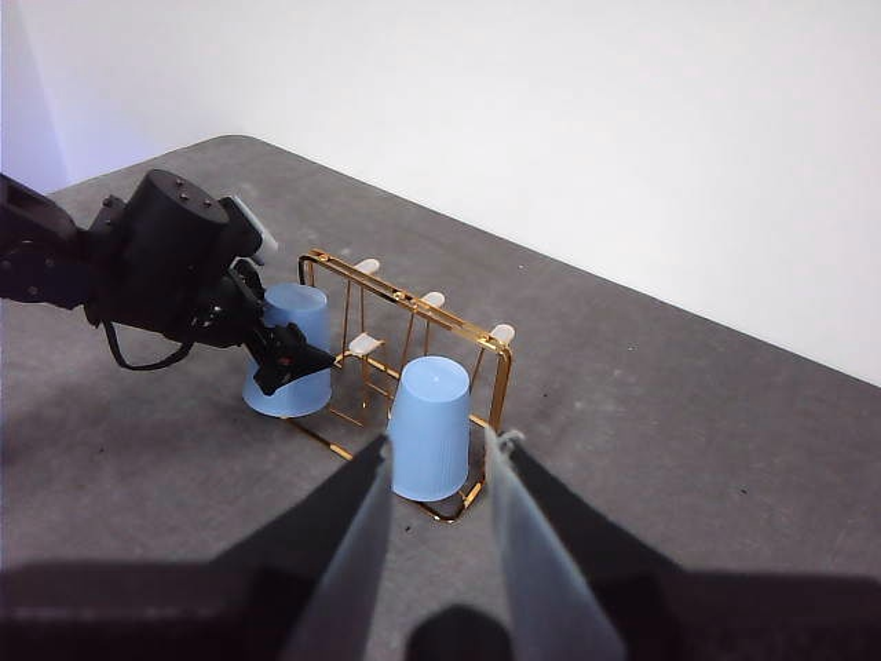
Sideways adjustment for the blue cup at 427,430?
18 millimetres left, more or less.
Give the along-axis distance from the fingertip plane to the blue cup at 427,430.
Close to 317 millimetres.
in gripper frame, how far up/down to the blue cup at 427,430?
It's 183 millimetres down.
